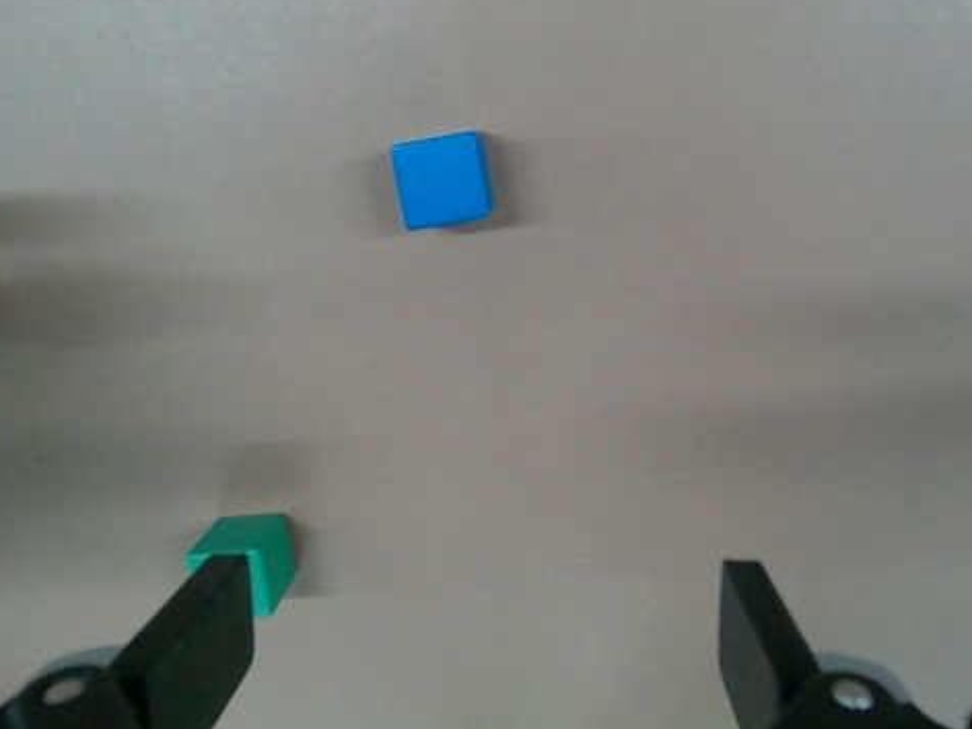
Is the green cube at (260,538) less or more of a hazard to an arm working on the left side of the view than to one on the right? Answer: More.
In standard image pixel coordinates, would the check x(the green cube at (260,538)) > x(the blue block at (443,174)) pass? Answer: No.
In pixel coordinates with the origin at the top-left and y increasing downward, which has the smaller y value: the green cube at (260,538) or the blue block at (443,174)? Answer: The blue block.
